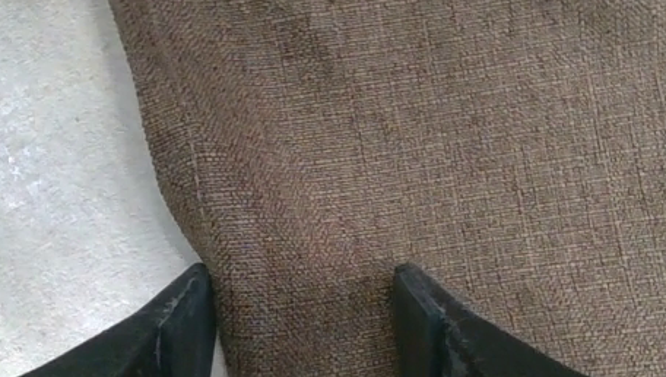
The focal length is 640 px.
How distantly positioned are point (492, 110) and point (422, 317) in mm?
56

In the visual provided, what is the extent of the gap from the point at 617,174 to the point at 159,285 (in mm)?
110

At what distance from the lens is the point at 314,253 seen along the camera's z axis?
14.5 cm

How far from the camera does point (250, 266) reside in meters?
0.143

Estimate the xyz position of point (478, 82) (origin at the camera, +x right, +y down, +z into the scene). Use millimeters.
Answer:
(33, -24, 145)

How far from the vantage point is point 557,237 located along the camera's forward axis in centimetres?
14.5

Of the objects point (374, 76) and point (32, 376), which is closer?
point (32, 376)

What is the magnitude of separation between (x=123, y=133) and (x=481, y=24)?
0.285ft

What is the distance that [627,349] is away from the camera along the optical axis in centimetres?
14.6

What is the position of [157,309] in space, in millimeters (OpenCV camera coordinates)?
(-31, 21, 109)

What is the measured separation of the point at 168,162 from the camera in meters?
0.144

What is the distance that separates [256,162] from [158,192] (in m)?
0.026

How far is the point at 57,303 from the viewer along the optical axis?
151 mm

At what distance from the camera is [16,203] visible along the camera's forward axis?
150mm

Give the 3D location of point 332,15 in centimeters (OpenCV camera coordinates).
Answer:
(0.0, -3.9, 14.4)

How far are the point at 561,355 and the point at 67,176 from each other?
0.405ft

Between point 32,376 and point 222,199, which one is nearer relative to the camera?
point 32,376

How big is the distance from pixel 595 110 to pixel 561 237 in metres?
0.029

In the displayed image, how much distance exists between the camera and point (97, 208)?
0.495 ft

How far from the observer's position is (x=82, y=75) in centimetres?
14.9
